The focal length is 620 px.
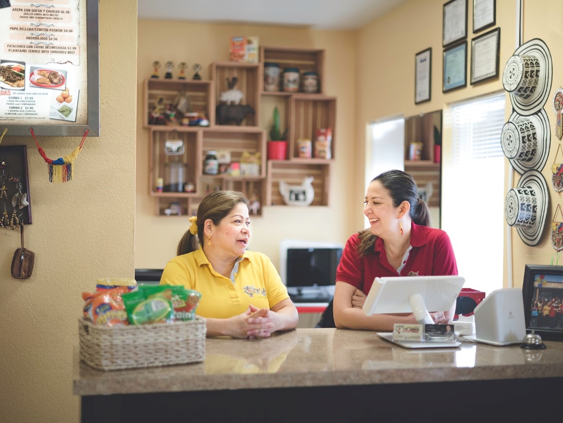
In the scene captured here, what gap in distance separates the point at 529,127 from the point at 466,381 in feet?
5.34

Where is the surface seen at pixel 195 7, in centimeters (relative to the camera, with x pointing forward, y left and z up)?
(476, 66, 156)

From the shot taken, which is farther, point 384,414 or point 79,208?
point 79,208

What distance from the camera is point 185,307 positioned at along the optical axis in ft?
5.37

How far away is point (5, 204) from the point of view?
222 centimetres

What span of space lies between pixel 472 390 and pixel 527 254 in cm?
149

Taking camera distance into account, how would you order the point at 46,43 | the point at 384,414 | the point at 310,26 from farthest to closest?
the point at 310,26 > the point at 46,43 > the point at 384,414

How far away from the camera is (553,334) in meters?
2.00

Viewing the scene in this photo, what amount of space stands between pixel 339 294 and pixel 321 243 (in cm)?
298

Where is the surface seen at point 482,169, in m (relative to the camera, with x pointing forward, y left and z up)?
(3.63, -1.18, 0.25)

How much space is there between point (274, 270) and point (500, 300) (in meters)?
0.84

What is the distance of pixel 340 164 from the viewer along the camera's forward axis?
5472mm

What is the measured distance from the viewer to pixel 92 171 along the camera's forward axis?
90.0 inches

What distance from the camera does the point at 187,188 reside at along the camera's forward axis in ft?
16.6

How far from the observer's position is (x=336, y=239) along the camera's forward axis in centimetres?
549

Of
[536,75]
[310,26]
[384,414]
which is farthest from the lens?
[310,26]

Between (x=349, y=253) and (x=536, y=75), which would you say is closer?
(x=349, y=253)

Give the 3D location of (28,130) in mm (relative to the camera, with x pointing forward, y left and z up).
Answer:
(2138, 869, 276)

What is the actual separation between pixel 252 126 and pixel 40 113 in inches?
127

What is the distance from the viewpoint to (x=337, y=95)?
17.8 ft

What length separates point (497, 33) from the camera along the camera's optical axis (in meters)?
3.37

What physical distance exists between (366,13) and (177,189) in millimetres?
2053

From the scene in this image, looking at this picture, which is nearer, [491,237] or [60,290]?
[60,290]
